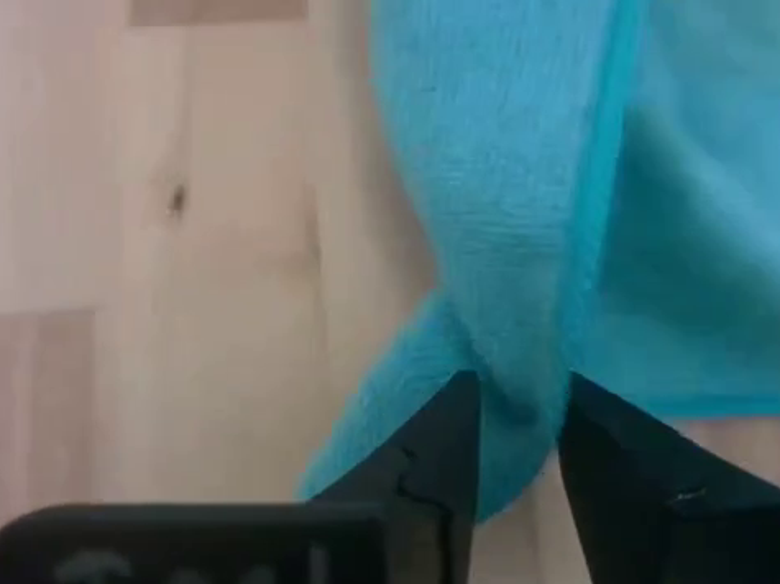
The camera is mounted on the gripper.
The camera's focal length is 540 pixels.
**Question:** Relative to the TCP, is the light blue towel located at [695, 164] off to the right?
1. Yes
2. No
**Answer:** 1.

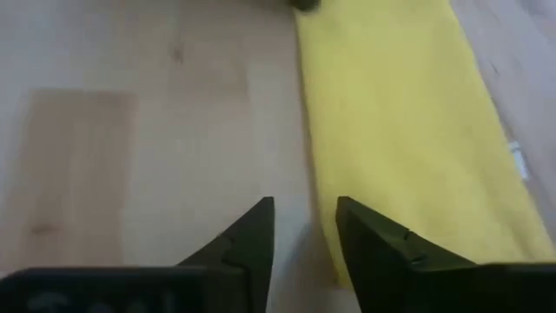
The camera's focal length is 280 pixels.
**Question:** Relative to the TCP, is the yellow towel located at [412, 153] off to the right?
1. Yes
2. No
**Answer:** 1.

